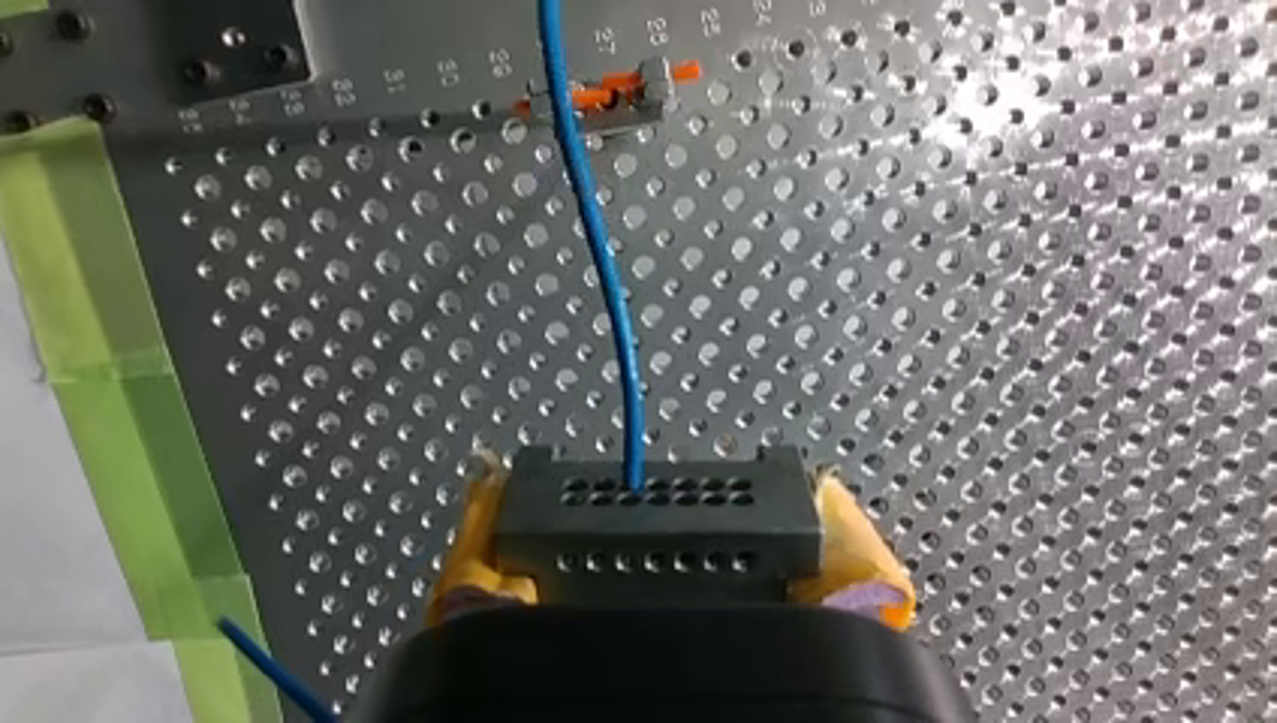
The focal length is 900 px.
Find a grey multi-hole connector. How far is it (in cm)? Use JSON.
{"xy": [697, 540], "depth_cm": 11.5}
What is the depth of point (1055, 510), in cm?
39.3
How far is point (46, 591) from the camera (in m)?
0.392
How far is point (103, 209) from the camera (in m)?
0.352
